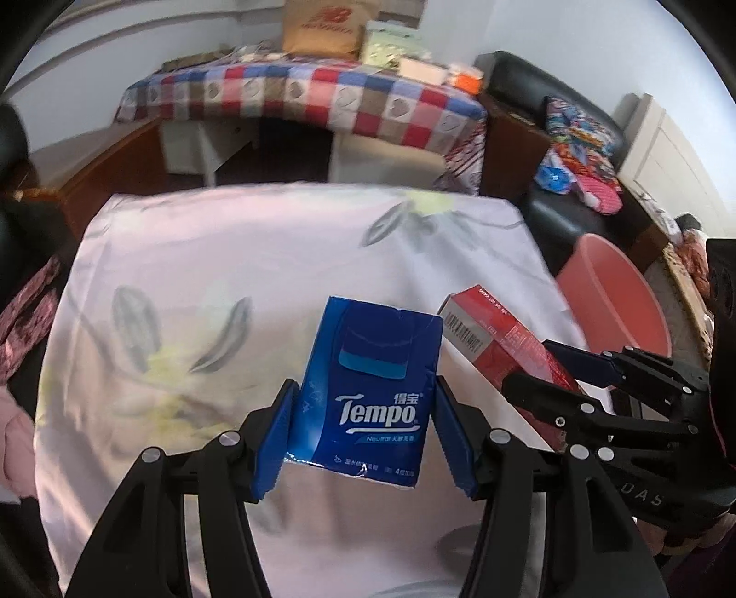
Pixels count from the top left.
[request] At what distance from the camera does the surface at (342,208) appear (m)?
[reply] 0.254 m
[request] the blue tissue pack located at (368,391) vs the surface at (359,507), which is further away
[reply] the surface at (359,507)
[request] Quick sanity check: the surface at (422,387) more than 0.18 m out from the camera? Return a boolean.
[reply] false
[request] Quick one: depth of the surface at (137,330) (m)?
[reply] 0.163 m
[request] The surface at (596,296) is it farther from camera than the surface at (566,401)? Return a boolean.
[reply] true
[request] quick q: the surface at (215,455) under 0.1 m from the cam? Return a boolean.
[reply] true
